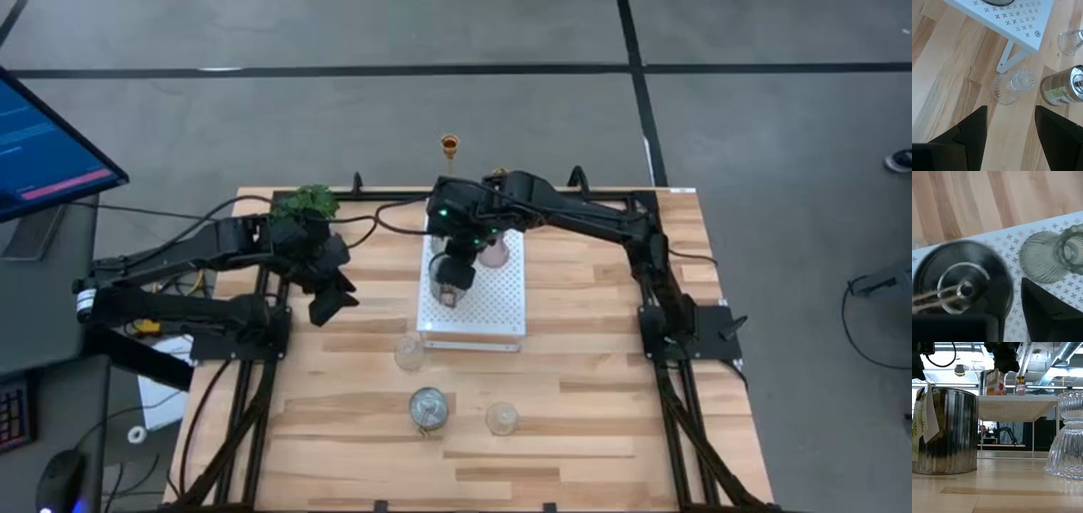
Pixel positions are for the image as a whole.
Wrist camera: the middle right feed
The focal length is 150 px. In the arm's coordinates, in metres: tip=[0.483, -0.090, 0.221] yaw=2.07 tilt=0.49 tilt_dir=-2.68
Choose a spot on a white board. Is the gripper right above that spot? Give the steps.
White board: pixel (1075, 295)
Spot straight below the gripper: (1002, 278)
Error right in the image ≈ 0.091 m
Error up in the image ≈ -0.020 m
Image right, in the arm's axes = (cos(yaw), sin(yaw)) = (cos(2.07), sin(2.07)) = (-0.479, 0.878)
Image up, in the arm's axes = (-sin(yaw), cos(yaw)) = (-0.878, -0.479)
Move = error right × image right + error up × image up = 0.091 × (-0.479, 0.878) + (-0.020) × (-0.878, -0.479) = (-0.026, 0.089) m
Target = tip + move = (0.483, -0.090) + (-0.026, 0.089) = (0.457, -0.001) m
Length of the move = √((-0.026)² + 0.089²) = 0.093 m
Lined up (within 0.02 m)? 0.093 ≥ 0.02, so no
